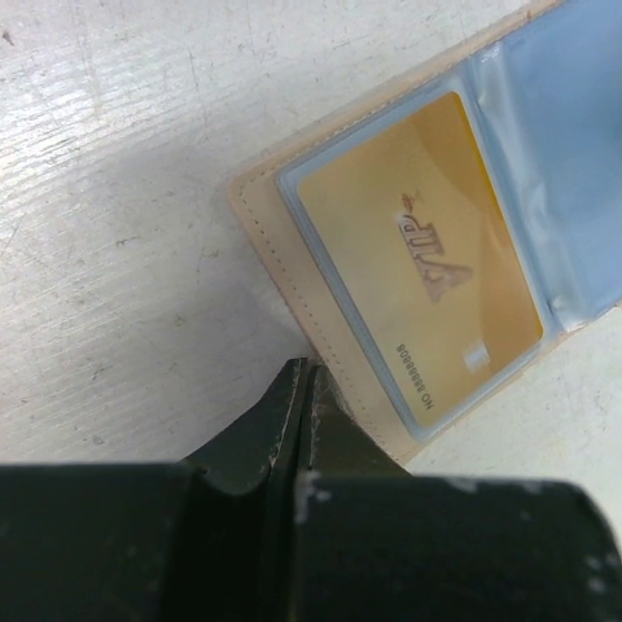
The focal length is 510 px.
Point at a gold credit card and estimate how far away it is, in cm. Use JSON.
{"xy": [403, 213], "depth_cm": 14.5}
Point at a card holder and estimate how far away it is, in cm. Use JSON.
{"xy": [464, 220], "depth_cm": 15.3}
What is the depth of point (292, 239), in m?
0.141
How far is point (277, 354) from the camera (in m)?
0.149
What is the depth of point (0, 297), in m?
0.122
